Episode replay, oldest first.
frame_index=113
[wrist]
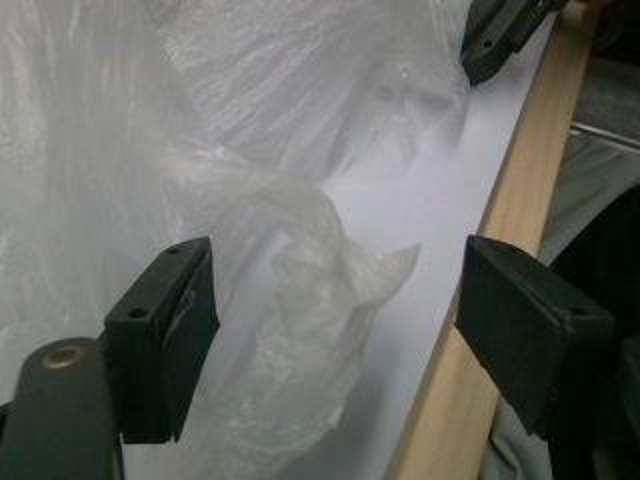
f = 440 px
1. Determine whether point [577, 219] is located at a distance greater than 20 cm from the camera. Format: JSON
{"value": true}
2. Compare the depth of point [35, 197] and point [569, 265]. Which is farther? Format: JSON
{"value": "point [569, 265]"}
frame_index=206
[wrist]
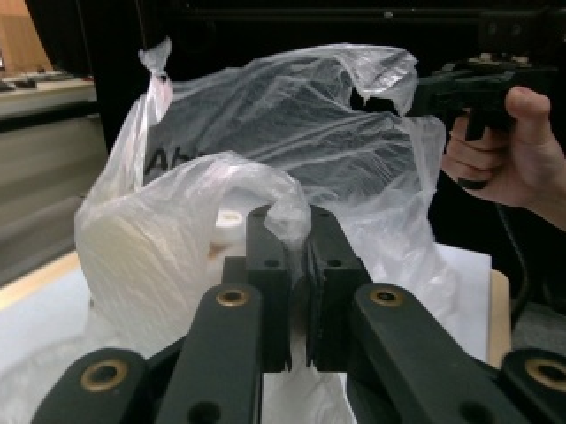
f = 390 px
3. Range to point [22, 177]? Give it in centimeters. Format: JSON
{"value_cm": 152.6}
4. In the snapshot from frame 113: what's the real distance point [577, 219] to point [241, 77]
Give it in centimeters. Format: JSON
{"value_cm": 24.7}
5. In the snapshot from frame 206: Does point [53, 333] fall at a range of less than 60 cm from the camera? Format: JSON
{"value": true}
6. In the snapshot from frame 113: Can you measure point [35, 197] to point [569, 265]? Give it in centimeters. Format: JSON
{"value_cm": 29.5}
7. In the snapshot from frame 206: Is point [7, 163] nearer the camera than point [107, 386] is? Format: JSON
{"value": false}
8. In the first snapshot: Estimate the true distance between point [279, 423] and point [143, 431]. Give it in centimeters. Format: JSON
{"value_cm": 4.7}
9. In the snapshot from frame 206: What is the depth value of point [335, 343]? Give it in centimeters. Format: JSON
{"value_cm": 8.3}
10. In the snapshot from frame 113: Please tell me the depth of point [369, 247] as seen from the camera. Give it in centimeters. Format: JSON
{"value_cm": 16.9}
